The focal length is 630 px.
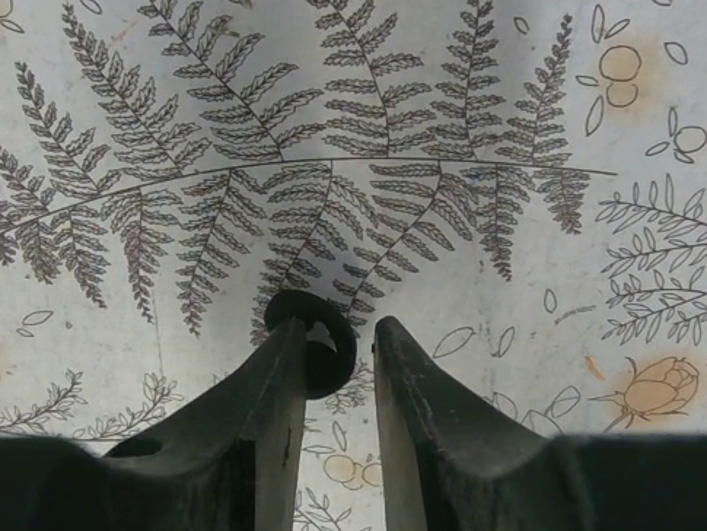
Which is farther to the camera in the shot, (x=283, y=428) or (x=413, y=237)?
(x=413, y=237)

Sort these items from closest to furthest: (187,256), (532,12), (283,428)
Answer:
(283,428) < (532,12) < (187,256)

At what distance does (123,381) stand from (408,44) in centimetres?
11.5

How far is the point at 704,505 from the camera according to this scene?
0.032 metres

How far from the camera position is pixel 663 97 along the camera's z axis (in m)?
0.140

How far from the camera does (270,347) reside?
121 mm

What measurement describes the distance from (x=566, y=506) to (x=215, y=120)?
127 mm

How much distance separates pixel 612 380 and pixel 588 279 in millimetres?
30

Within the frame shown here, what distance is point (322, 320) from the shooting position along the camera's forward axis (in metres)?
0.161

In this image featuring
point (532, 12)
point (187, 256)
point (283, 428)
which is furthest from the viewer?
point (187, 256)

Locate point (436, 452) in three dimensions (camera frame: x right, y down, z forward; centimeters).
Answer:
(0.9, 2.1, 7.1)

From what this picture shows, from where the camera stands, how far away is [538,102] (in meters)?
0.141

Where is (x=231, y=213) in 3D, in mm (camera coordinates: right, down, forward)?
(-30, -13, 153)

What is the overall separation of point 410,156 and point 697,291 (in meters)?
0.078

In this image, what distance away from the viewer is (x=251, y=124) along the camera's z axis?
14.5 cm

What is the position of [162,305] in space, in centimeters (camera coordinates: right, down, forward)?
(-5.0, 1.0, 16.2)

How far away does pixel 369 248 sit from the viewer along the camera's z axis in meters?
0.155

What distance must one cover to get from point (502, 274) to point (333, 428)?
62 millimetres

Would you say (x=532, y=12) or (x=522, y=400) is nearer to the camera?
(x=532, y=12)

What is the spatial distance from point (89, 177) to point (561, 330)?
123mm

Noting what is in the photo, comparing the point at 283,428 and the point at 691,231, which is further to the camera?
the point at 691,231

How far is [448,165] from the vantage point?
14.7 centimetres

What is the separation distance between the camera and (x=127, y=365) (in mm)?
169
